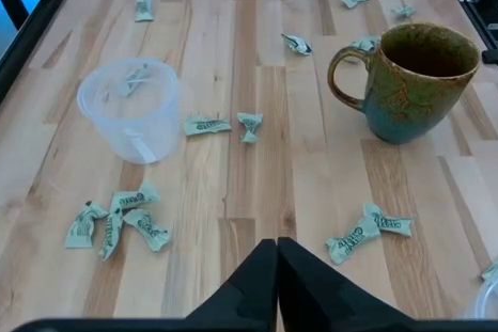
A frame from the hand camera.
- In a straight line, how far is the glazed mug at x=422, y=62 from the fingertips?
- Something like 392 millimeters.
